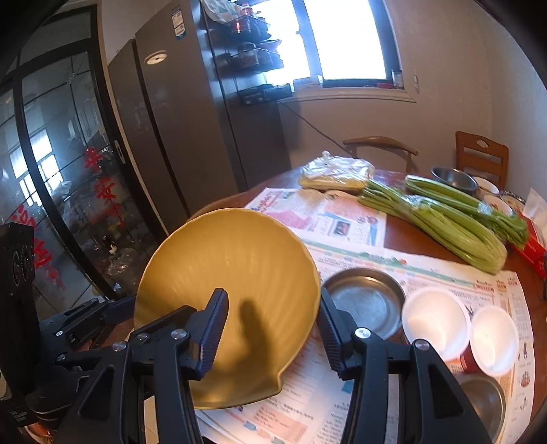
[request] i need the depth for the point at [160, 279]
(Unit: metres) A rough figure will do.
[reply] ~0.16 m
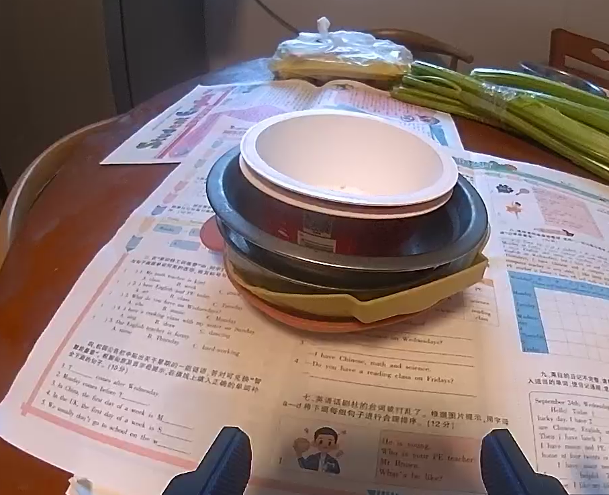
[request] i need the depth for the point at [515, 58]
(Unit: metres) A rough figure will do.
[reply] ~1.27 m
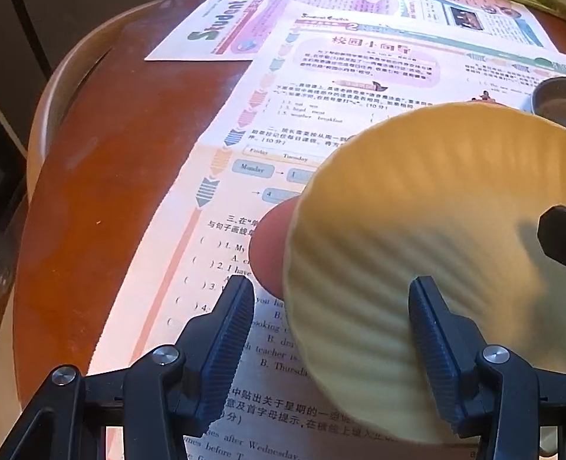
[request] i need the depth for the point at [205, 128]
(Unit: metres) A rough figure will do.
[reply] ~0.22 m
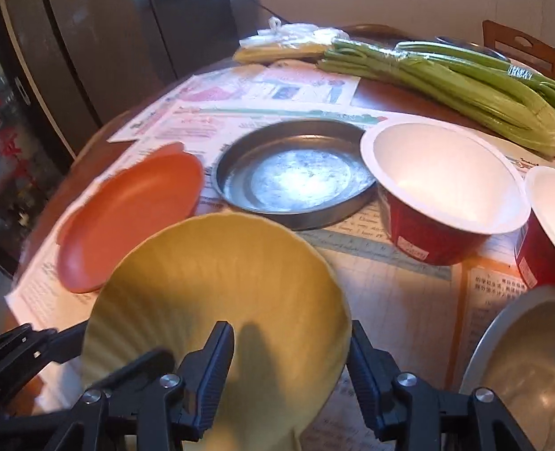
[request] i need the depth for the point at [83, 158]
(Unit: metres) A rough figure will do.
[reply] ~0.39 m
